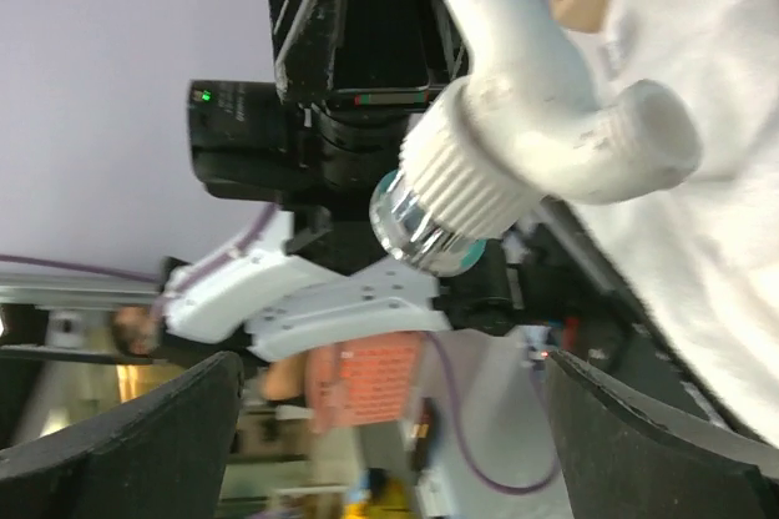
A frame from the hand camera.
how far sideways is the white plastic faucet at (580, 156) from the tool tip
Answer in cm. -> right 4.3
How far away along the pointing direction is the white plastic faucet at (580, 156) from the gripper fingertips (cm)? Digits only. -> 1.9
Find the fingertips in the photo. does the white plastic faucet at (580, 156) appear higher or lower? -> higher
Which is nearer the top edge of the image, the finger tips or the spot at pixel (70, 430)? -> the finger tips
